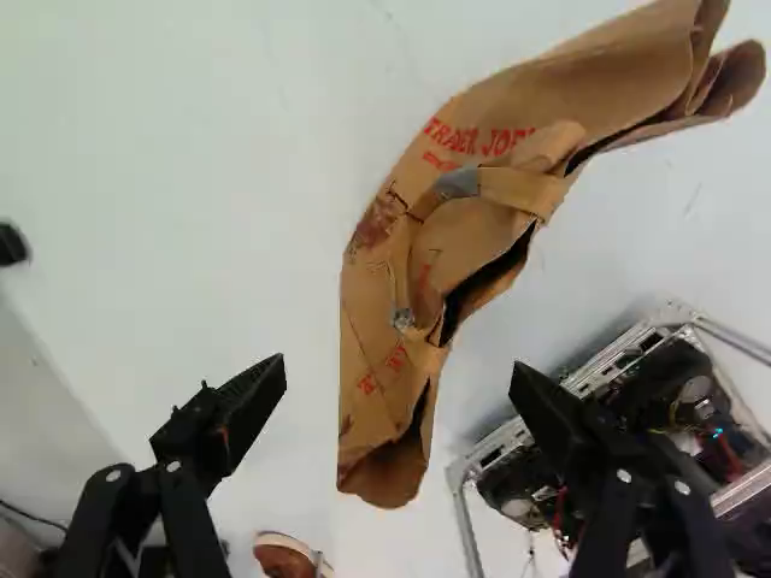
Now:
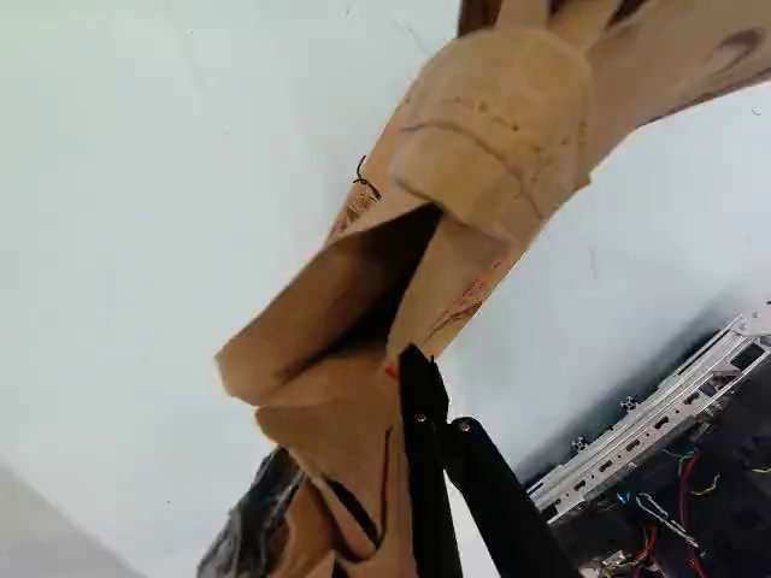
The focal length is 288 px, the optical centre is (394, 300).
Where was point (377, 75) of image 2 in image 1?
[403, 111]
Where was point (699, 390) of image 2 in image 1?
[613, 365]
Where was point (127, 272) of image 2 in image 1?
[208, 222]
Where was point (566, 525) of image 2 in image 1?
[505, 465]
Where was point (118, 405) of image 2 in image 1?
[175, 324]
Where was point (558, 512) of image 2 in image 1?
[501, 454]
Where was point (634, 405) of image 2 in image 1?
[567, 374]
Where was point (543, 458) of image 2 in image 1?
[497, 417]
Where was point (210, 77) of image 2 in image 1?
[294, 98]
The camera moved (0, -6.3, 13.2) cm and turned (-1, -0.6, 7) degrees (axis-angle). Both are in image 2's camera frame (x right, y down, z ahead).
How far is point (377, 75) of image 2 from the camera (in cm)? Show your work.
Same point in image 1: (403, 111)
Lens distortion: small
With the camera's turn undone = (403, 111) rotated by (1, 0.6, -7) degrees = (382, 104)
Disparity in y = 104 - 75 = 29 px
Pixels from centre = 104 - 300 = -196 px
Depth = (focal length · move down - pixels from centre · move ahead) / disparity = (288 · (-6.3) - (-196) · 13.2) / 29 = (-1814.4 - (-2587.2)) / 29 = 772.8 / 29 = 26.6 cm
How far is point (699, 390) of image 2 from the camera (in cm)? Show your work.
Same point in image 1: (613, 365)
Lens distortion: too large to triangulate
Depth by eye ≈ 36.9 cm
